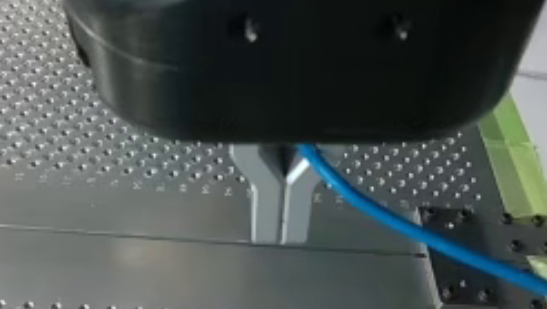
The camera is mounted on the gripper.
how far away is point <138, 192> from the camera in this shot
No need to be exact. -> About 23 inches
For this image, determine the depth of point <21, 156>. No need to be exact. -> About 23 inches
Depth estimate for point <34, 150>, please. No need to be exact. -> About 23 inches
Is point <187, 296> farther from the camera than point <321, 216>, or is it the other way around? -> Point <321, 216>
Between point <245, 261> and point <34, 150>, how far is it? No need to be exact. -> About 8 inches
